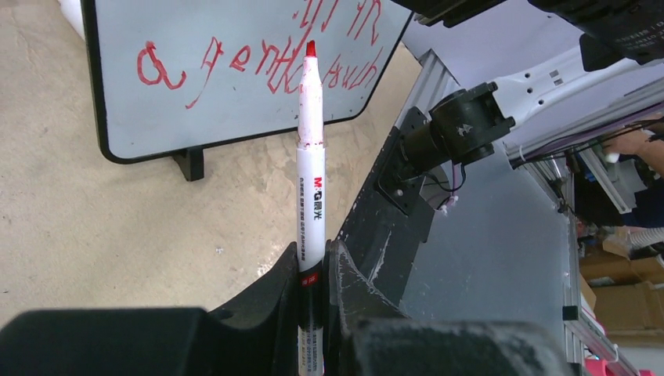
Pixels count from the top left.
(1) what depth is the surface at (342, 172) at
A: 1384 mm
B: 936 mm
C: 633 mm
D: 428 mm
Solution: D
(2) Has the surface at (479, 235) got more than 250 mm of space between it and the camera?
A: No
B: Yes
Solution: B
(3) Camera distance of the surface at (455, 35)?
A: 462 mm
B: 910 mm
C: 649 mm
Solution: C
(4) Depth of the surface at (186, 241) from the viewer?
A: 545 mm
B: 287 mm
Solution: B
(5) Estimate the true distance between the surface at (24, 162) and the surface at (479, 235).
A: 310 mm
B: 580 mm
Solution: B
